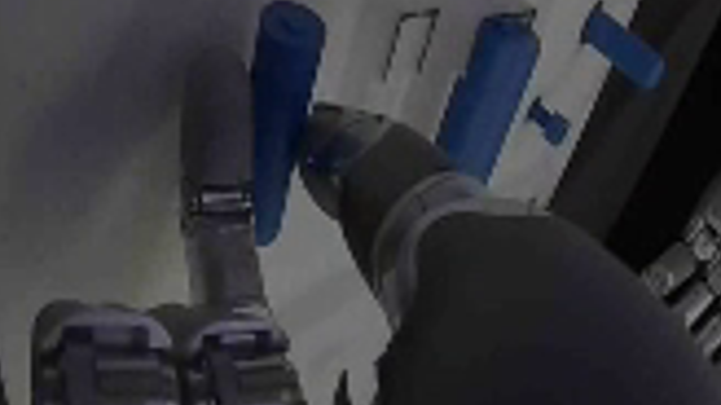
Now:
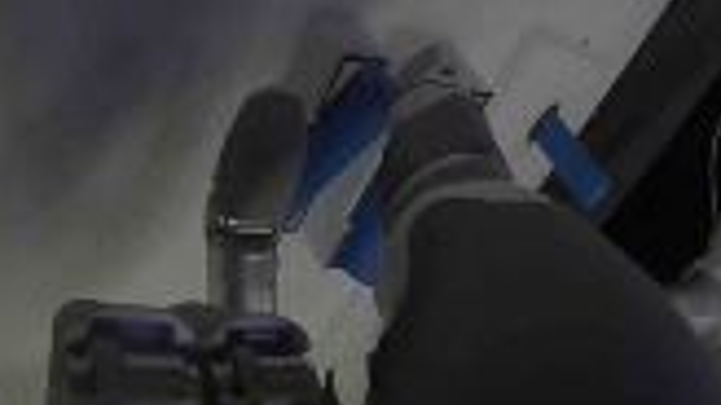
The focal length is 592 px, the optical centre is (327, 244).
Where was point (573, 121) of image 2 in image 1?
[621, 12]
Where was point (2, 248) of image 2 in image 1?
[138, 265]
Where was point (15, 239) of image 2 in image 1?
[148, 255]
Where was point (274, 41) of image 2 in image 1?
[339, 22]
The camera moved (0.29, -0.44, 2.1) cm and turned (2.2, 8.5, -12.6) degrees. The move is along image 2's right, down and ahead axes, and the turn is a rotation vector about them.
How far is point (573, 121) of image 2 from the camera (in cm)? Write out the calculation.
Same point in image 1: (621, 12)
Lens distortion: too large to triangulate
Estimated depth ~ 34.6 cm
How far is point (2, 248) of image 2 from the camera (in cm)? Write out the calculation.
Same point in image 1: (138, 265)
Lens distortion: too large to triangulate
Estimated depth ~ 13.5 cm
